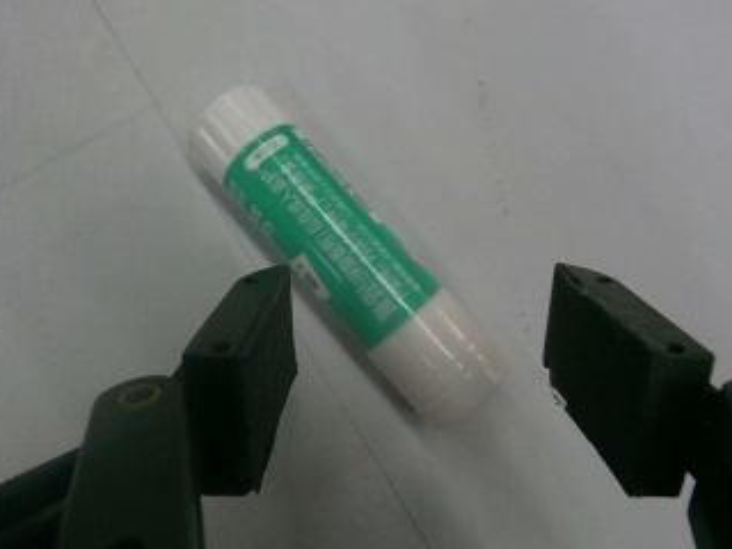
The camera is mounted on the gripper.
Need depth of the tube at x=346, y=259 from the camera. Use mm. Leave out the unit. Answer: 117
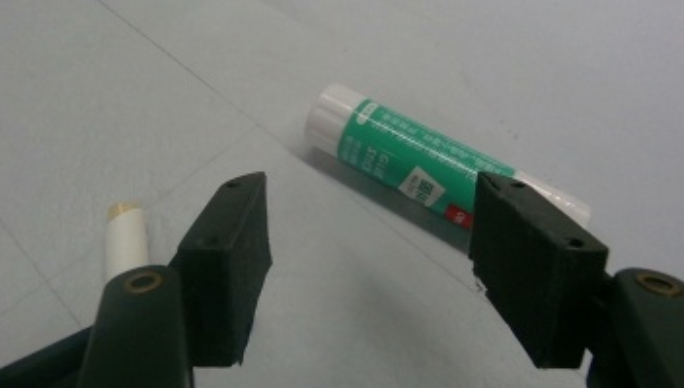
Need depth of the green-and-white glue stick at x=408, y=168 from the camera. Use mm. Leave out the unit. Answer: 142
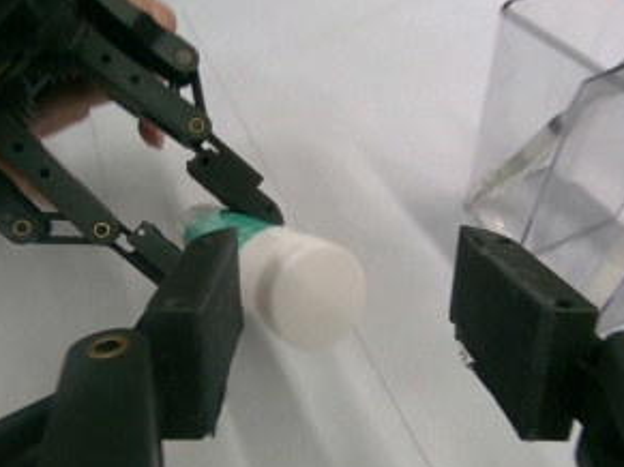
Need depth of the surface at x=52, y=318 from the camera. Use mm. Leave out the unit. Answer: 222
